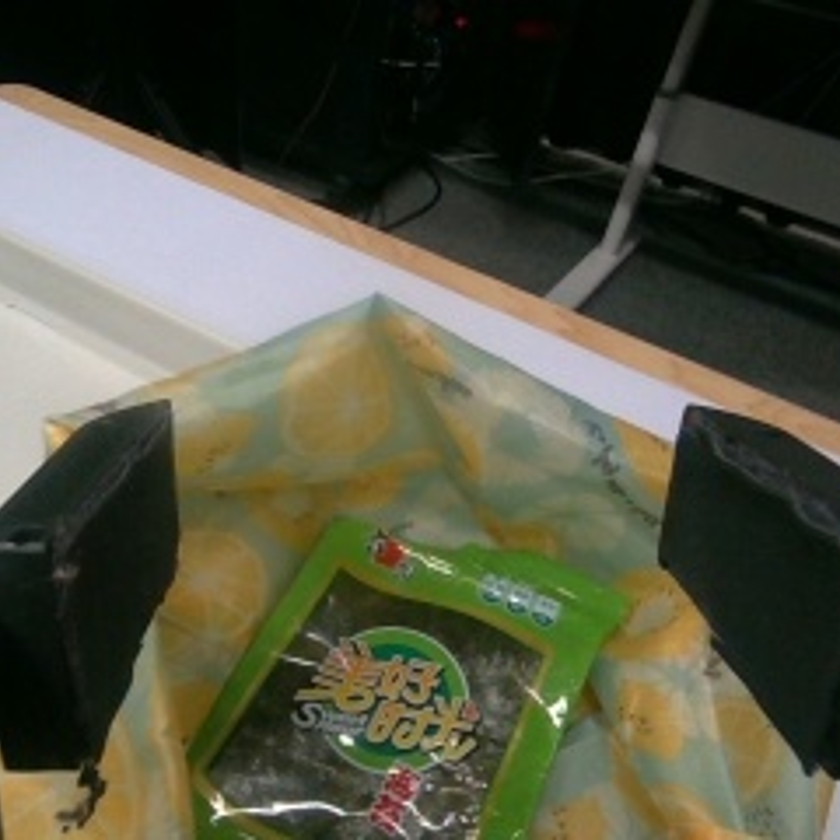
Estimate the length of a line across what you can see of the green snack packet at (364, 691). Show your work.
Real span ≈ 10.3 cm
Opposite edges: (253, 641), (543, 772)
Apparent span = sqrt((543 - 253)^2 + (772 - 641)^2) = 318 px
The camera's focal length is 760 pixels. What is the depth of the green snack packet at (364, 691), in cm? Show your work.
Distance from the camera = focal length * real span / apparent span = 760 * 10.3 / 318 = 24.6 cm
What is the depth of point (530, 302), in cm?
51.6
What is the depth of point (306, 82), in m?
1.68
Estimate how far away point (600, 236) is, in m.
1.85
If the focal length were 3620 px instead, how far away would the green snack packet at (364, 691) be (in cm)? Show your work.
Distance from the camera = focal length * real span / apparent span = 3620 * 10.3 / 318 = 117.3 cm
